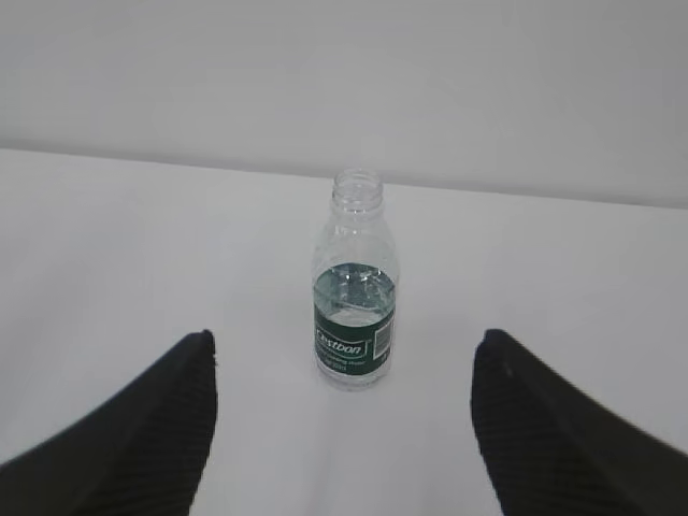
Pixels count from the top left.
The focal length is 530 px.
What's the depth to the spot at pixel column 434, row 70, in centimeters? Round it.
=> 53 cm.
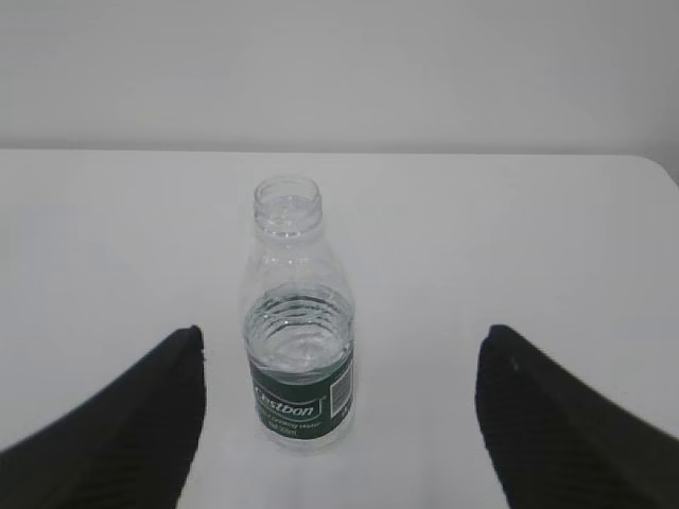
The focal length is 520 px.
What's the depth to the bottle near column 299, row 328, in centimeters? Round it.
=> 25 cm.
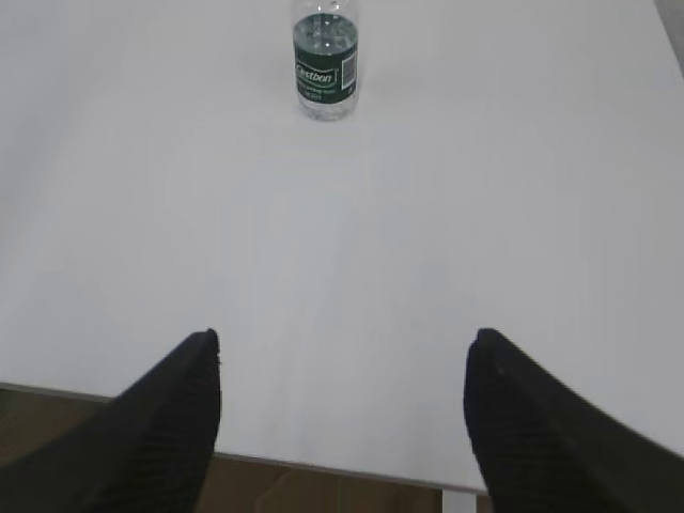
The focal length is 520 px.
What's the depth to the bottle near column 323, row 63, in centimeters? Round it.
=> 45 cm.
